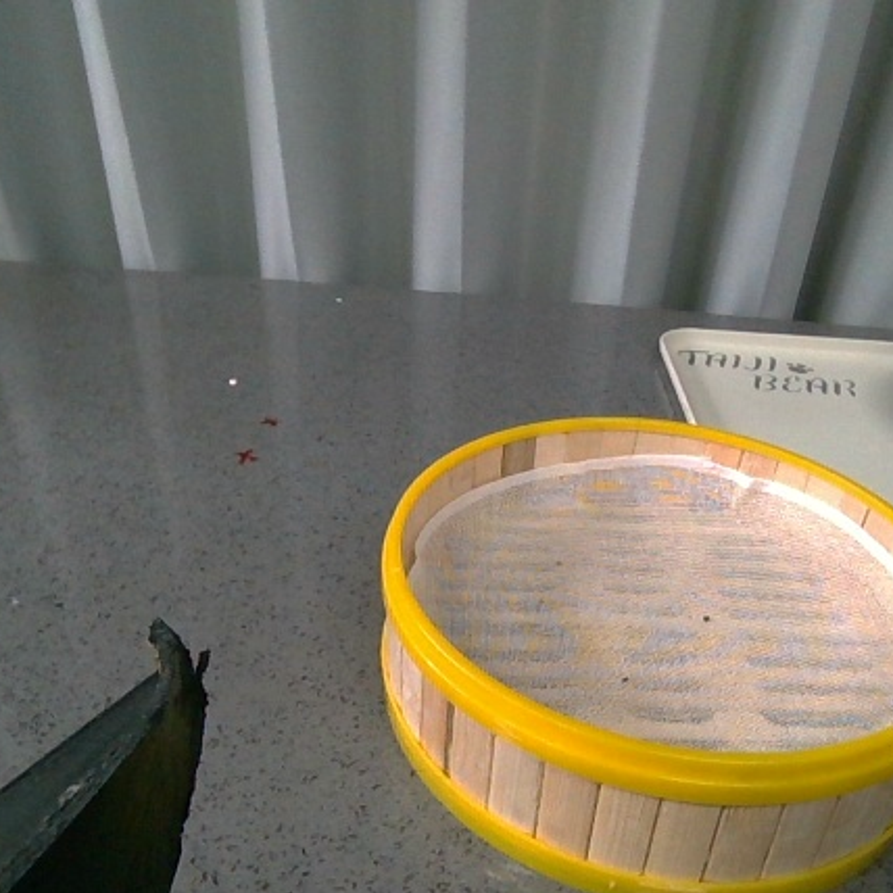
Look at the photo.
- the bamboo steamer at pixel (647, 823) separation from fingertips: 0.167 meters
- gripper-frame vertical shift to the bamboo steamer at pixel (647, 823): down: 0.133 meters
